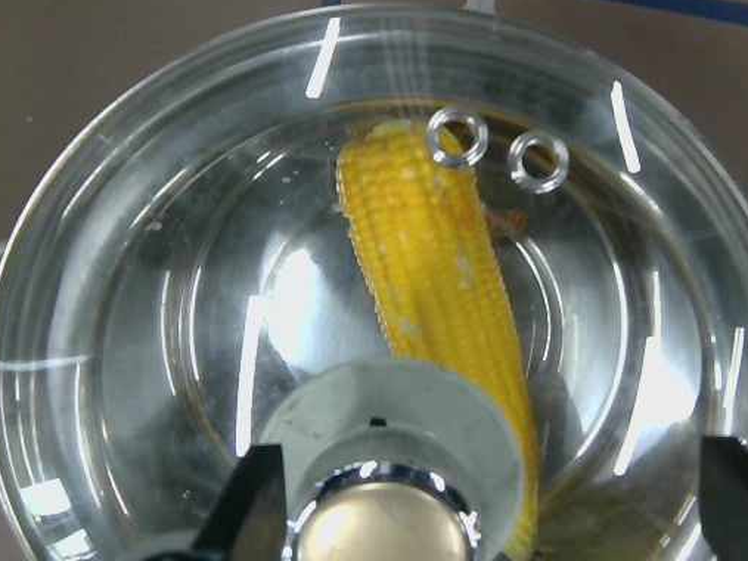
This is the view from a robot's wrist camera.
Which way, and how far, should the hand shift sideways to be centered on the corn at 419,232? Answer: left 1.9 cm
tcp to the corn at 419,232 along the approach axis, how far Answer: approximately 8.5 cm
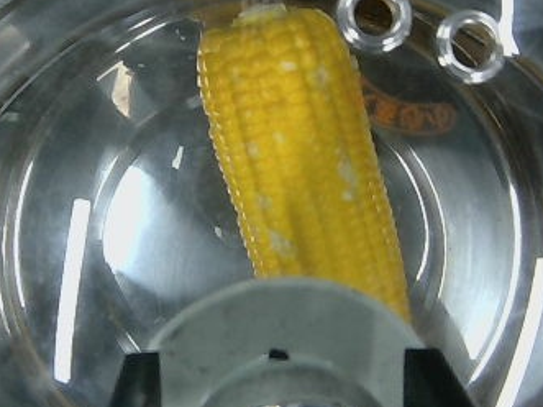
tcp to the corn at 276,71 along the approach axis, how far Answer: approximately 7.1 cm
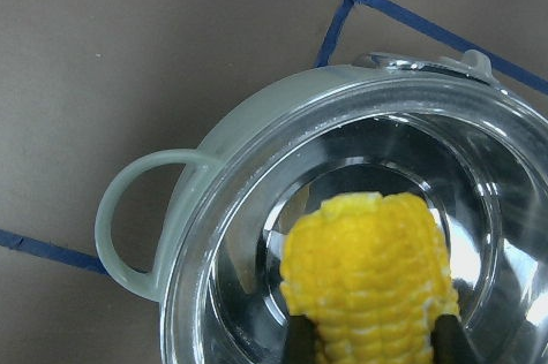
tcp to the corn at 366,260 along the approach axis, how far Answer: approximately 0.9 cm
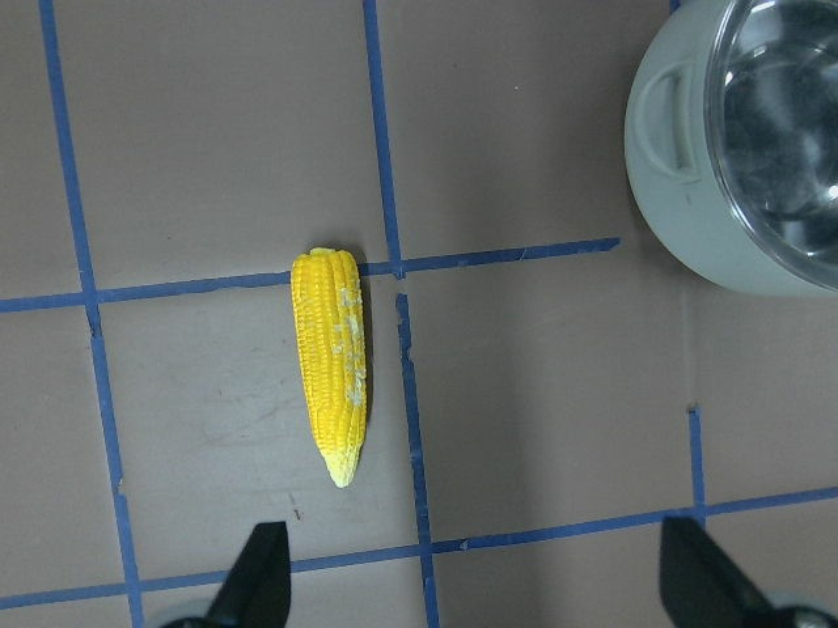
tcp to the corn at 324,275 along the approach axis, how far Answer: approximately 29.4 cm
